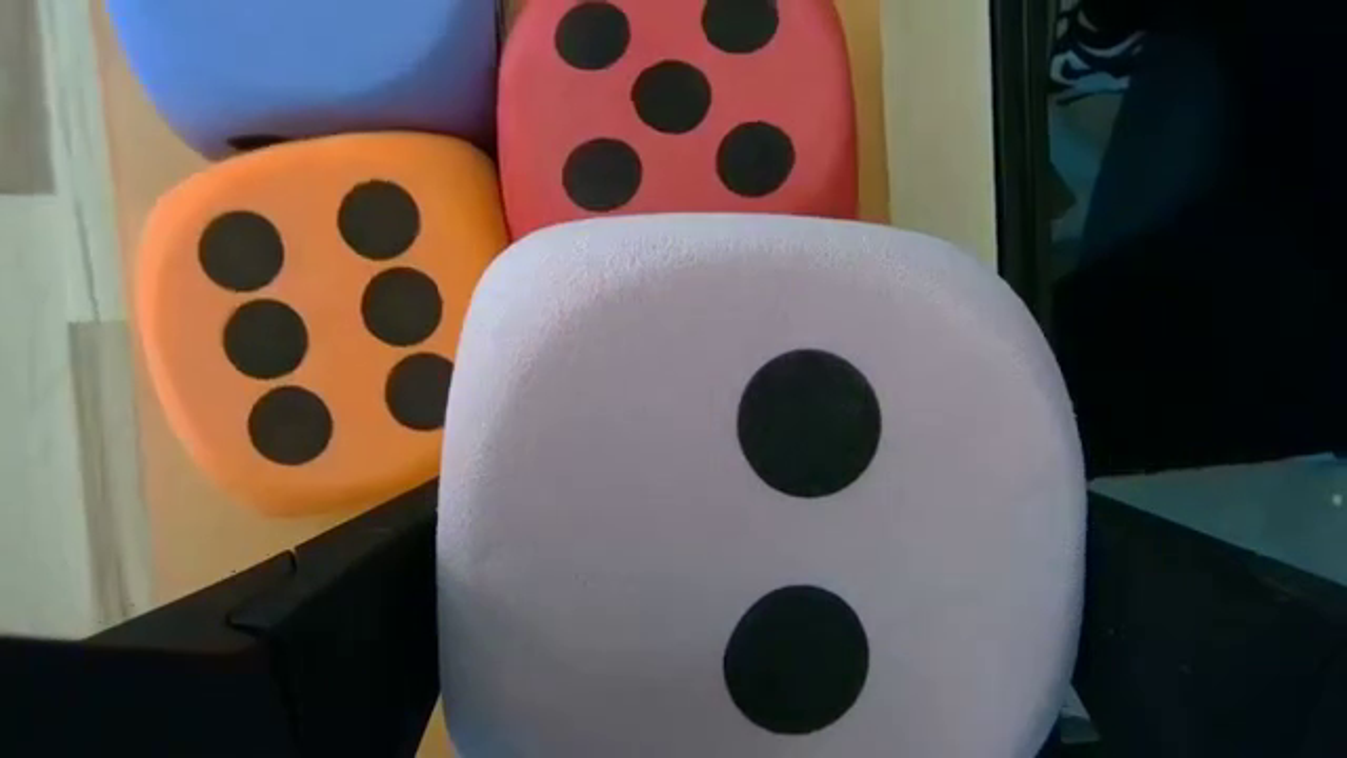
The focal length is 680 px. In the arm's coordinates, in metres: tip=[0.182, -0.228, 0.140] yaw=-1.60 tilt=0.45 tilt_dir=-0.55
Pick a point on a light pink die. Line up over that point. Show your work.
Light pink die: pixel (760, 489)
Spot straight below the gripper: (741, 503)
Offset right in the picture ≈ -0.006 m (measured parallel to the ground, though from here the point appears right of the landing spot)
Offset up in the picture ≈ 0.005 m
Picture right, in the arm's axes = (cos(yaw), sin(yaw)) = (cos(-1.60), sin(-1.60)) = (-0.029, -1.000)
Picture up, in the arm's axes = (-sin(yaw), cos(yaw)) = (1.000, -0.029)
Move = offset right × picture right + offset up × picture up = -0.006 × (-0.029, -1.000) + 0.005 × (1.000, -0.029) = (0.005, 0.006) m
Goal = tip + move = (0.182, -0.228) + (0.005, 0.006) = (0.187, -0.222) m
Length of the move = √(0.005² + 0.006²) = 0.008 m
Lined up before moving (within 0.02 m)? 0.008 < 0.02, so yes
